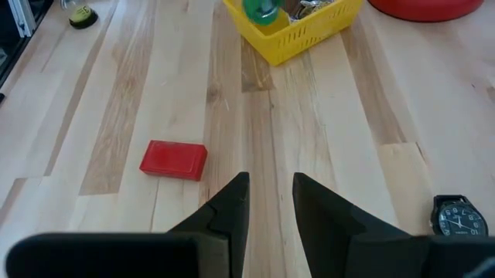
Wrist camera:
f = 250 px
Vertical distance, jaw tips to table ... 12.8 centimetres
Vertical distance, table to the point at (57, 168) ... 0.0 centimetres
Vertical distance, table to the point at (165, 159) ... 1.5 centimetres
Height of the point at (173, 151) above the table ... 1.6 centimetres
